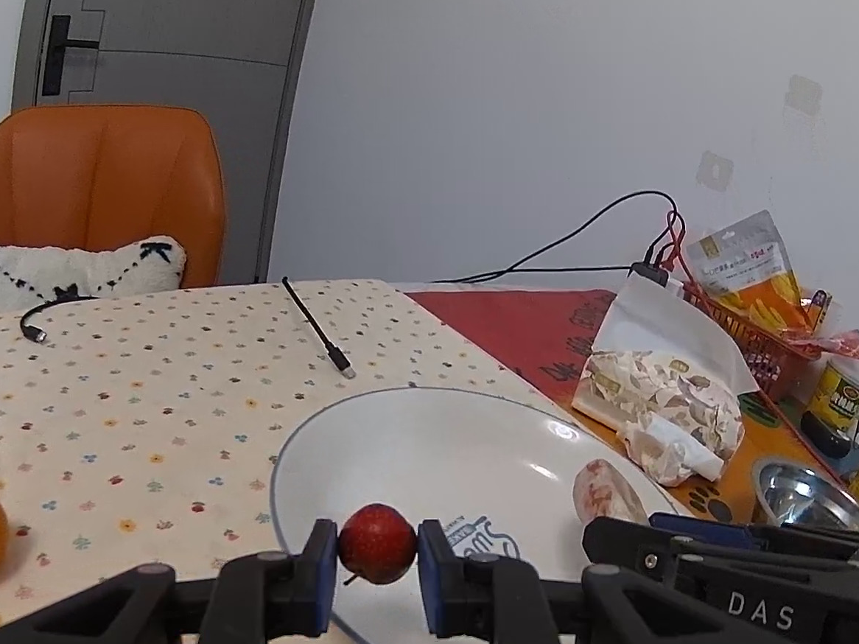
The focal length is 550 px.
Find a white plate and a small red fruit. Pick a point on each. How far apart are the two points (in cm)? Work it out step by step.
White plate: at (446, 442), depth ≈ 31.2 cm
Small red fruit: at (379, 542), depth ≈ 14.6 cm
Gap in the image plane ≈ 4.1 cm
Depth gap = 31.2 - 14.6 = 16.6 cm
Distance = √(gap in the image plane² + depth gap²) = √(4.1² + 16.6²) = 17.1 cm
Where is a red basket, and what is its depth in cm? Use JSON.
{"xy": [748, 338], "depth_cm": 58.2}
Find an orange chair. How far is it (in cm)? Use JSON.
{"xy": [91, 191], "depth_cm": 73.7}
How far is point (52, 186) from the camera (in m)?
0.70
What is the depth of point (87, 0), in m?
1.03
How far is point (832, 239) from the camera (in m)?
0.55
